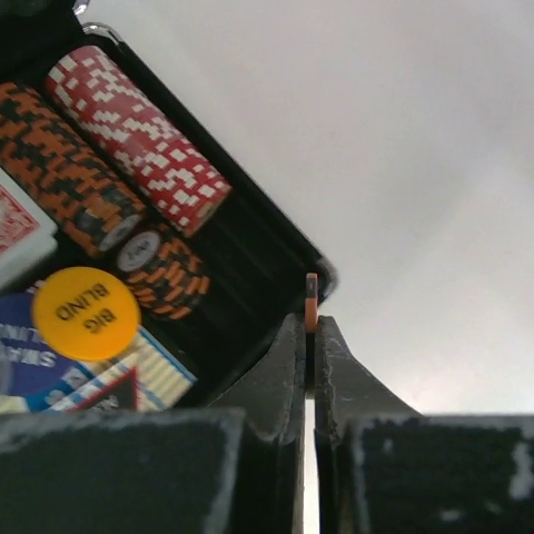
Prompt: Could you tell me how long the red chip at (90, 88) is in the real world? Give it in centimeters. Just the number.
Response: 11.0

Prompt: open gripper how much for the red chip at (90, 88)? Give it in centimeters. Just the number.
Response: 3.6

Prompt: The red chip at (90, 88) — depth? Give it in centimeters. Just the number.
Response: 24.7

